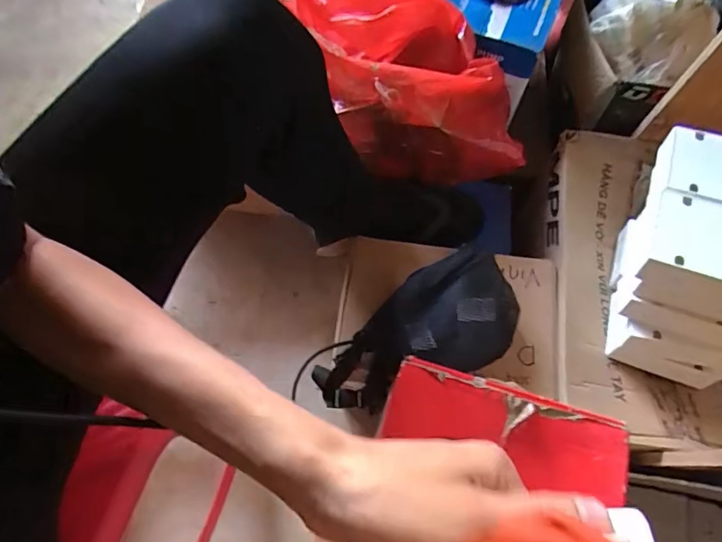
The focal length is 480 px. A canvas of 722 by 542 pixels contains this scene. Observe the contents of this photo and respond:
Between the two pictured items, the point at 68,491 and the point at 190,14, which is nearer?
the point at 190,14

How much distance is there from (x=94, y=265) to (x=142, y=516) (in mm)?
794

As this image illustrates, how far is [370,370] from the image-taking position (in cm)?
61.6

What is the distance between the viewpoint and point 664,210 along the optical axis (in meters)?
0.571

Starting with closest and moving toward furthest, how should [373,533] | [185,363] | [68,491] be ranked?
[373,533], [185,363], [68,491]

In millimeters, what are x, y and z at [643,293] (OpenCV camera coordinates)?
(337, 27, 566)

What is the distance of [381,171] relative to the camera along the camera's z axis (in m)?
0.762

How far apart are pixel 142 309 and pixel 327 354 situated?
0.354 metres

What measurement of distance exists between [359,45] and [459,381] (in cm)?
50.3

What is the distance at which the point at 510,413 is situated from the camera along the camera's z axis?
46.1 centimetres

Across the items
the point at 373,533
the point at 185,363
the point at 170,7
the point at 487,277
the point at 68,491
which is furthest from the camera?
the point at 487,277

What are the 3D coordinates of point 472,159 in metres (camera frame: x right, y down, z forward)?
(0.168, -0.167, 0.723)

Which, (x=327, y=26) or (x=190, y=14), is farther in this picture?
(x=327, y=26)

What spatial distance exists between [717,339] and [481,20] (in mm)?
561

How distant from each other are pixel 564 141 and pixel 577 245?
186mm

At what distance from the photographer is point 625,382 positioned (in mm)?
644

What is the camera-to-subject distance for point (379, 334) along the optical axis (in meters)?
0.616

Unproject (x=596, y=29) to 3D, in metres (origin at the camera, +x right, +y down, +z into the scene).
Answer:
(0.392, -0.400, 0.792)

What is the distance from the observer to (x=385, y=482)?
0.223m

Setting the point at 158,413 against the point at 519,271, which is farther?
the point at 519,271

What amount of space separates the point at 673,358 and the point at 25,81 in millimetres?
1698

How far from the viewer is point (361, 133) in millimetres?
697

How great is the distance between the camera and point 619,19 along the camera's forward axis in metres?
0.775
